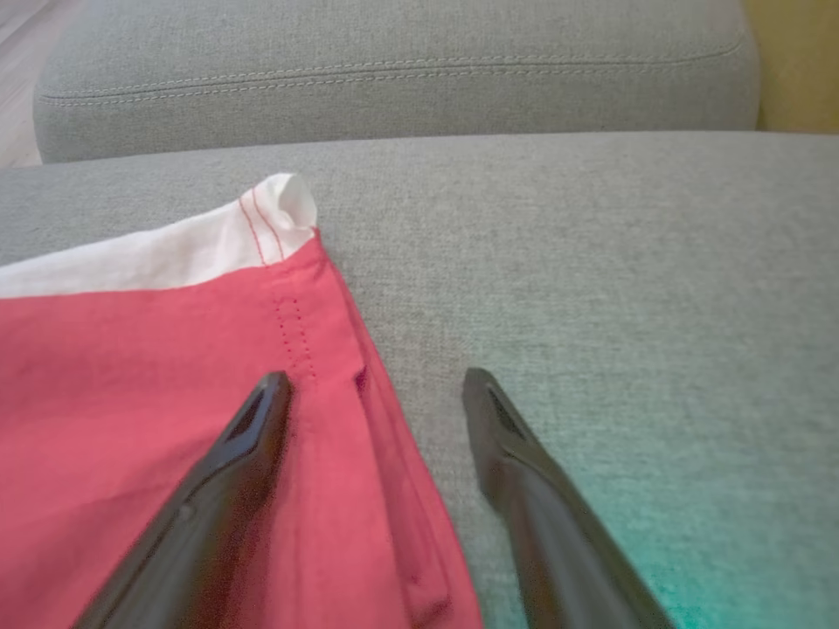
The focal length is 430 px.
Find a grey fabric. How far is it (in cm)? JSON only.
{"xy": [177, 75], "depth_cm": 28.8}
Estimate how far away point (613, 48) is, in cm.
24.9
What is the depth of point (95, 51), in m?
0.307
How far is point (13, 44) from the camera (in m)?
1.283
